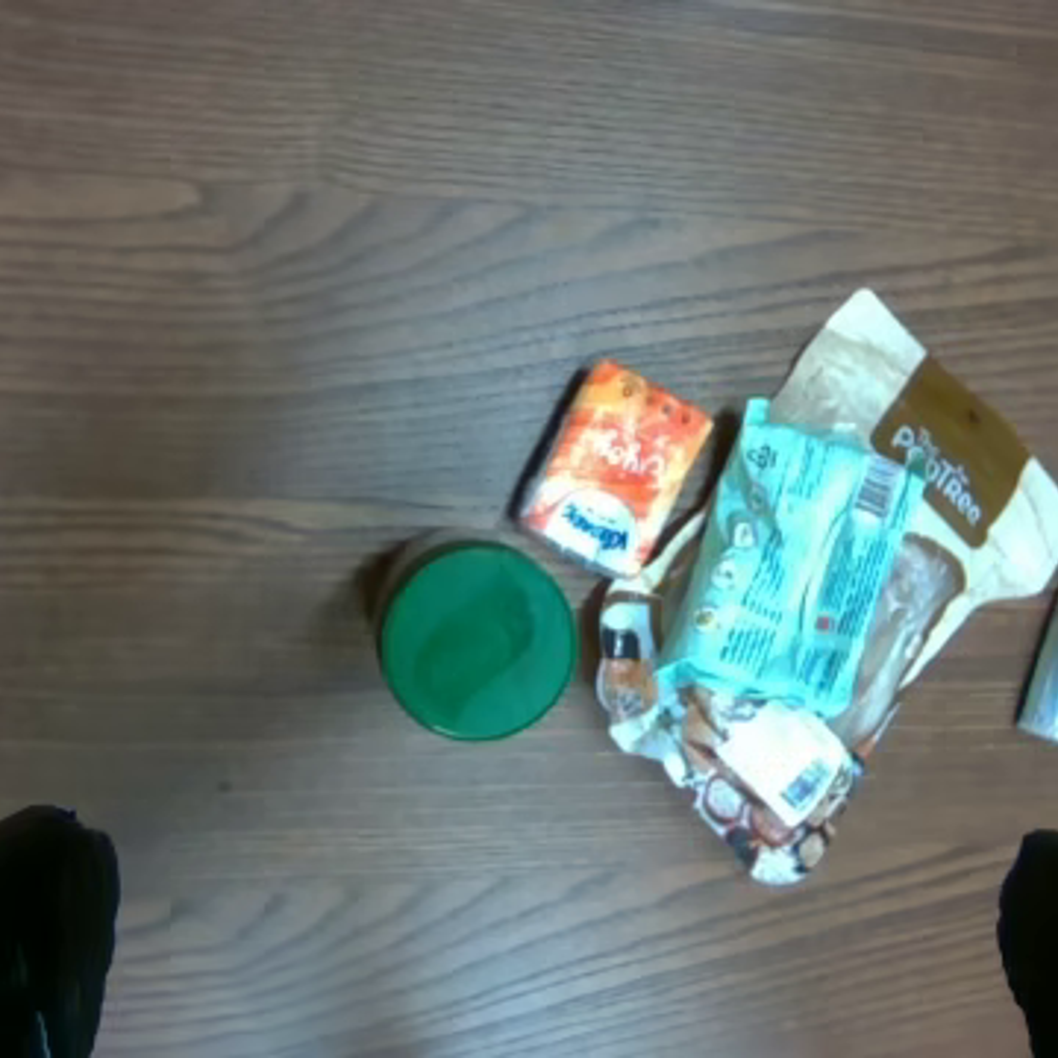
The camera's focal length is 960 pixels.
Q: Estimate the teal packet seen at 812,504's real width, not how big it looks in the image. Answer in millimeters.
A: I'd put it at 72 mm.
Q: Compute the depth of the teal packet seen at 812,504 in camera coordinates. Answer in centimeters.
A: I'd estimate 38.0 cm.
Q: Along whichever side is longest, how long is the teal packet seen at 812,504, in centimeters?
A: Probably 11.1 cm.
